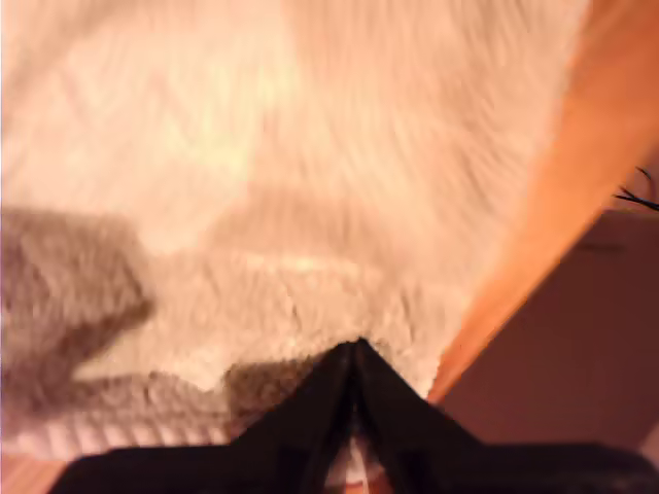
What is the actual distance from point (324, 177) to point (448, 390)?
101 millimetres

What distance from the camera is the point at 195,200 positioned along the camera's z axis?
10.5 cm

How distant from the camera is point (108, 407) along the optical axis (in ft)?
0.36

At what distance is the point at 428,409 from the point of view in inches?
3.59

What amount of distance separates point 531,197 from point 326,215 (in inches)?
2.94

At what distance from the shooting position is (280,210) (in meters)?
0.11

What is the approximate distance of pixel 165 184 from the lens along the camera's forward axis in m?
0.10

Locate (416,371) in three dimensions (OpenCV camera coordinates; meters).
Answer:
(0.021, 0.032, 0.129)

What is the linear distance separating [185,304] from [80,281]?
2.2 cm

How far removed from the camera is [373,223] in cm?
11.4

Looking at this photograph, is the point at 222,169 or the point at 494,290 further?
the point at 494,290

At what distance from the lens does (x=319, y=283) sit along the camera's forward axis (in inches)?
4.49

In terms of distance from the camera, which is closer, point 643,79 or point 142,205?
point 142,205

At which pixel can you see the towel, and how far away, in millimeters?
(309, 154), 108 millimeters

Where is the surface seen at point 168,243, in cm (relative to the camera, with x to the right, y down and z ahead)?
(-3.9, -0.3, 10.7)

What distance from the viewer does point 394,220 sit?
0.379ft

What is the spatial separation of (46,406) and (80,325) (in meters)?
0.02
